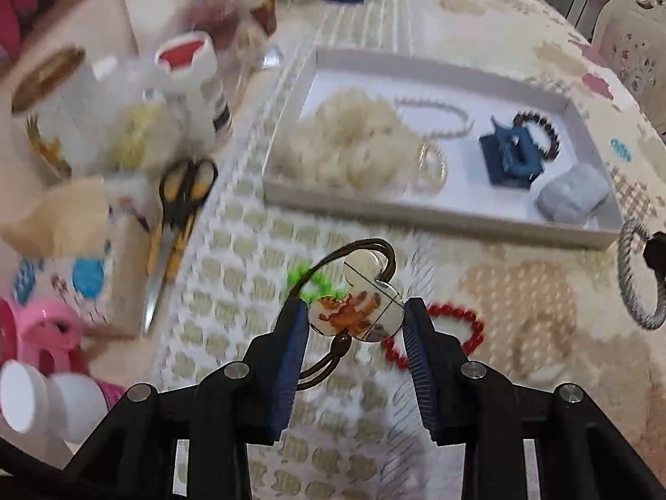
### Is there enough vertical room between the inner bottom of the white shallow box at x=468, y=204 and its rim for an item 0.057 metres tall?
No.

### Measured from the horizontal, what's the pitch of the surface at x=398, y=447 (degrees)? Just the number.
0

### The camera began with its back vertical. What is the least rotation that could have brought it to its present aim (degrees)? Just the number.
64

